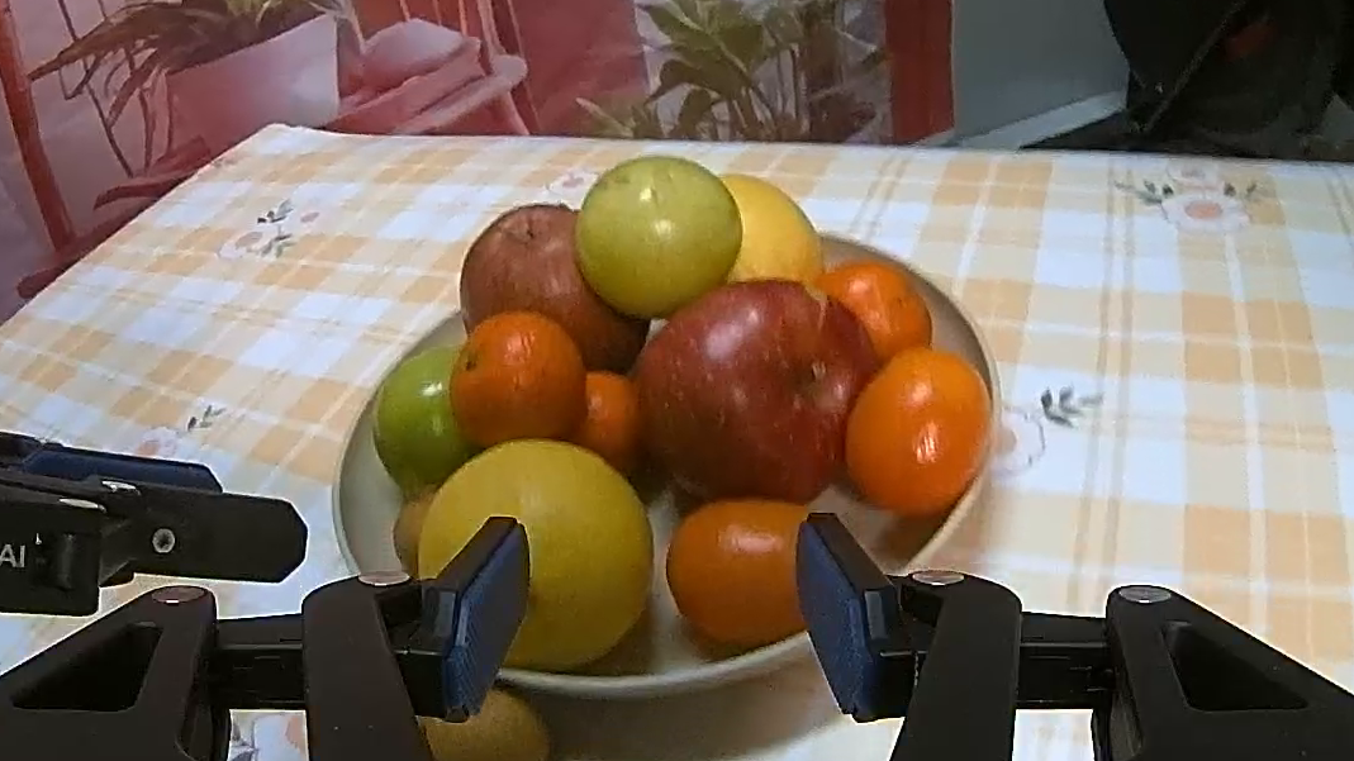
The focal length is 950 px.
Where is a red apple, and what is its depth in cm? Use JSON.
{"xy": [751, 380], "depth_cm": 22.9}
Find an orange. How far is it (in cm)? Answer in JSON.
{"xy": [920, 426], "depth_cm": 21.8}
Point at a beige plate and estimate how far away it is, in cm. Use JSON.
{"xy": [364, 505], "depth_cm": 26.8}
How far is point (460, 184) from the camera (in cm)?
49.8
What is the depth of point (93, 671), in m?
0.071
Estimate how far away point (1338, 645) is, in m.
0.177
